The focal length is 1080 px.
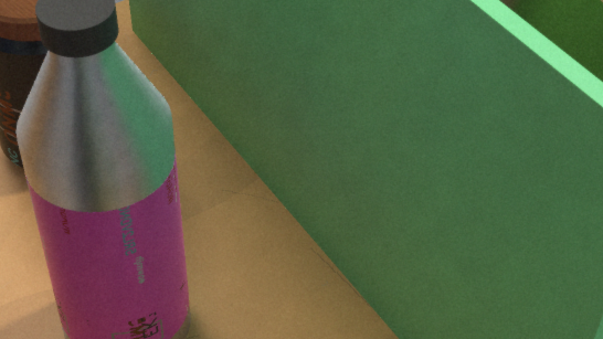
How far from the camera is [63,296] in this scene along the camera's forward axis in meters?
0.500

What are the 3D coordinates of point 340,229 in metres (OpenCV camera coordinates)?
(0.020, 0.031, 0.558)

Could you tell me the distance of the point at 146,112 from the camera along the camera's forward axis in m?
0.437

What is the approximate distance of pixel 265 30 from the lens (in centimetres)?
54.2

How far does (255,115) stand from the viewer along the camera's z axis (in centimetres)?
59.6

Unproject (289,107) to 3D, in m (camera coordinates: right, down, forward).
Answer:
(-0.006, -0.032, 0.553)

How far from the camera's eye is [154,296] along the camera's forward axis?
1.632ft

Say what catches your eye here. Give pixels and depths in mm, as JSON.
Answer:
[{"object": "bottle", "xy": [104, 189], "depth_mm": 437}]

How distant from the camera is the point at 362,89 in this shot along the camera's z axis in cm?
48.0

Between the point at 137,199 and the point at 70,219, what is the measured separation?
0.097 feet

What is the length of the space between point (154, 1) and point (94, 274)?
24.1 cm

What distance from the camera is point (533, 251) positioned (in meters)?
0.413

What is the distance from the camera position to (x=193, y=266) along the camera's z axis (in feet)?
1.903
